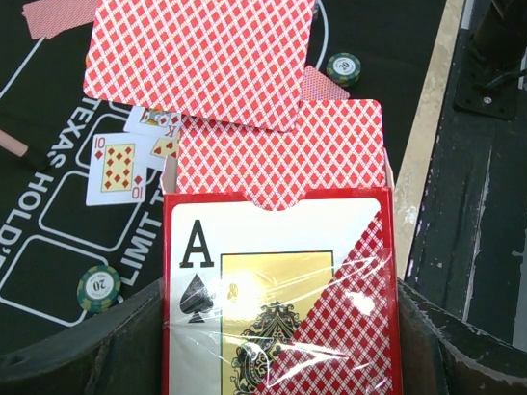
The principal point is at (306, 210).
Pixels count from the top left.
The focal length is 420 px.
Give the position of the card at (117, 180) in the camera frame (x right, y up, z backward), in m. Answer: (-0.207, 0.033, -0.450)
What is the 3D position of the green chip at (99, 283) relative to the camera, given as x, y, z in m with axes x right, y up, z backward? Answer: (-0.199, -0.070, -0.397)
